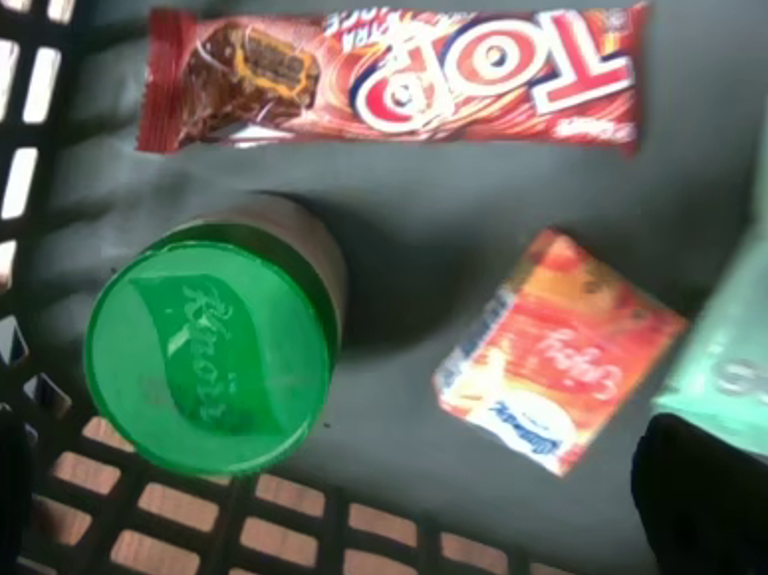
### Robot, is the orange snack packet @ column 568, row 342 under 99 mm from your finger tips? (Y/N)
N

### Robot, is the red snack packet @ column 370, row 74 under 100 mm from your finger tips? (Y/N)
N

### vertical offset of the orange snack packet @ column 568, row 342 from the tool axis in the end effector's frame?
60 mm down

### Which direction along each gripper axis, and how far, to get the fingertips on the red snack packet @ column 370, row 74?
15 mm right, 21 mm up and 146 mm forward

